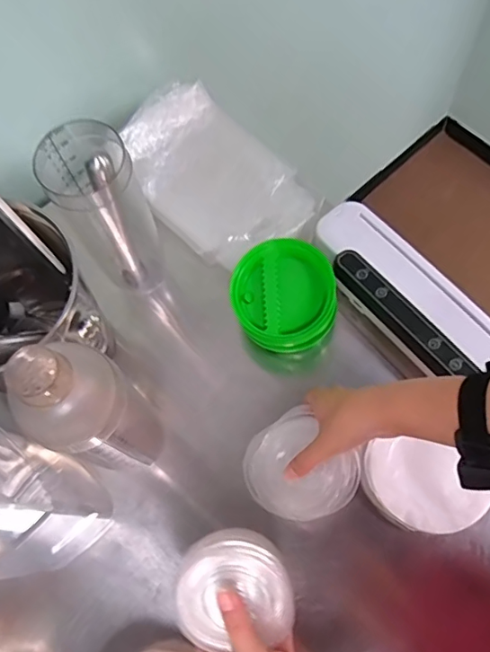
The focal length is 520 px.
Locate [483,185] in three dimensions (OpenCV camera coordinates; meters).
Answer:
(0.681, -0.395, 1.526)

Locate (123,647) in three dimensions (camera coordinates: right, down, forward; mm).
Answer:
(-134, 353, 539)

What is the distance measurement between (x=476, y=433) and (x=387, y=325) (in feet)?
0.781

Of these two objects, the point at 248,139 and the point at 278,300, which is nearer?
the point at 278,300

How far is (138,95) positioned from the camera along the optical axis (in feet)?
2.889

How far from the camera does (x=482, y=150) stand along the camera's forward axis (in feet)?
5.448

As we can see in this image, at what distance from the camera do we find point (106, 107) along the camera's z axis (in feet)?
2.891

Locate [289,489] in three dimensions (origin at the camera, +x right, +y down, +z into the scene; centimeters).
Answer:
(4.8, 17.3, 53.2)

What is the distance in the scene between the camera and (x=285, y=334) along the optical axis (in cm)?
61.2

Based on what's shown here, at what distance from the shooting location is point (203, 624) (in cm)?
41.6

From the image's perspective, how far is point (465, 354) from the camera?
23.01 inches

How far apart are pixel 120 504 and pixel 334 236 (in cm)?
41.5

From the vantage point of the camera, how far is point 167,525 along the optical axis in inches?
23.42

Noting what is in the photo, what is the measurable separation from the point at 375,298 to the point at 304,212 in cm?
15.7

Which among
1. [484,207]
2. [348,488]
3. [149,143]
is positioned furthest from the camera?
[484,207]

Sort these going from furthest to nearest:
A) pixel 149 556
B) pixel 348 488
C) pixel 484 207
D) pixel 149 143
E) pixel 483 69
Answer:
pixel 484 207 → pixel 483 69 → pixel 149 143 → pixel 149 556 → pixel 348 488

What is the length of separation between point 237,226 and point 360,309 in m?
0.197

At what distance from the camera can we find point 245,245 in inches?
26.67

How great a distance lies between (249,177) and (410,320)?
0.970ft

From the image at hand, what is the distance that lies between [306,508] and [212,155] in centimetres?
48.5

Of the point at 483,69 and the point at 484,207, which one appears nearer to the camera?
the point at 483,69

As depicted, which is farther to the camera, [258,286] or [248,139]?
[248,139]

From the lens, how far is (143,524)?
0.583 m
